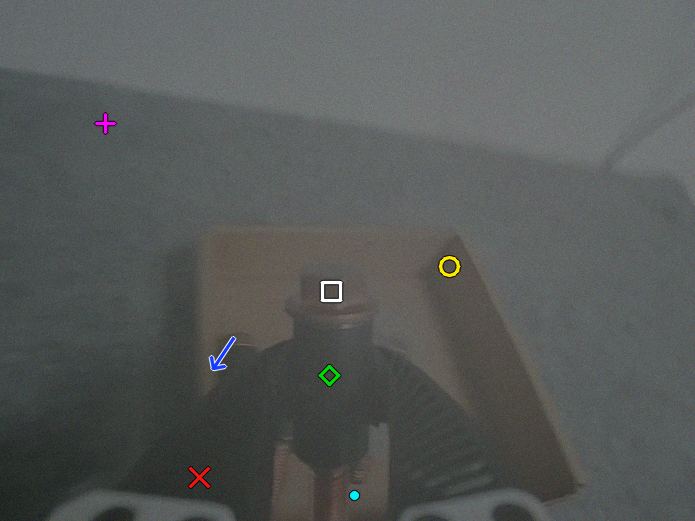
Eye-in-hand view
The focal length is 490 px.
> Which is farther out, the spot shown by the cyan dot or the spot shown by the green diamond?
the spot shown by the cyan dot
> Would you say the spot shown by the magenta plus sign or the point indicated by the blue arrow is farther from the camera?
the spot shown by the magenta plus sign
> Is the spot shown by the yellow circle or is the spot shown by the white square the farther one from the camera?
the spot shown by the yellow circle
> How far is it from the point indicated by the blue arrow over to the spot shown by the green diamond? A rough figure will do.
11 cm
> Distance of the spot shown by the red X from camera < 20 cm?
yes
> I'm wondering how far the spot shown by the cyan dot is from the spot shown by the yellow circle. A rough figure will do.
15 cm
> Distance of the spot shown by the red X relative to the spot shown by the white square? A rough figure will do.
5 cm
